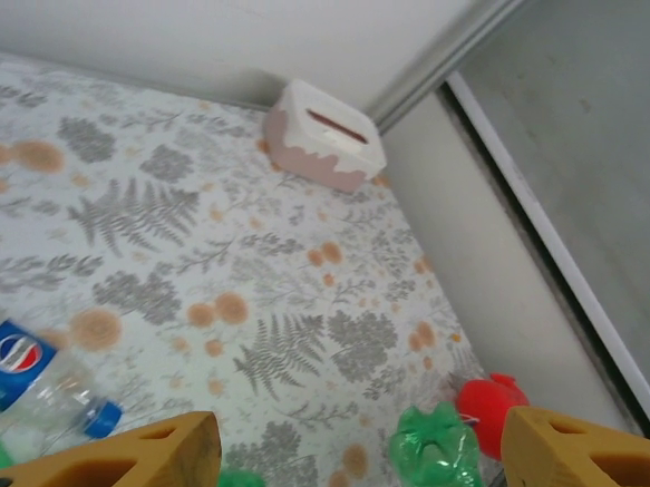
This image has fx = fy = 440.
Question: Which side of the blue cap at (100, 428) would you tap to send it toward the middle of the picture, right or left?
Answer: Left.

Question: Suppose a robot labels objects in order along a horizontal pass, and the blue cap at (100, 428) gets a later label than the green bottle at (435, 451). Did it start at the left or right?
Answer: Right.

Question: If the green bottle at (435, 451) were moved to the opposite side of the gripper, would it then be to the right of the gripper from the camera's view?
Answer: No.

